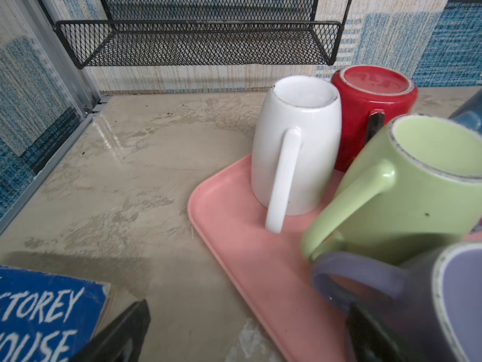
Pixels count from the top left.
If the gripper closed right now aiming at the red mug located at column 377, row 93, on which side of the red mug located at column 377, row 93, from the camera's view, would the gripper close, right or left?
left
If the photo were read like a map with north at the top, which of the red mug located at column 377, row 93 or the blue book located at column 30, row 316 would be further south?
the blue book
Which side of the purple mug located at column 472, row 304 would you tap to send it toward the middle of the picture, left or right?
right
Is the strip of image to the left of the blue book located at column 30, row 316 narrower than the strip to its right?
yes
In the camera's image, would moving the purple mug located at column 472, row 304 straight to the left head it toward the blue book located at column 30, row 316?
yes
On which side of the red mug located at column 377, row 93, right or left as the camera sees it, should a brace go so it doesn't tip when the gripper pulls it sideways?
left
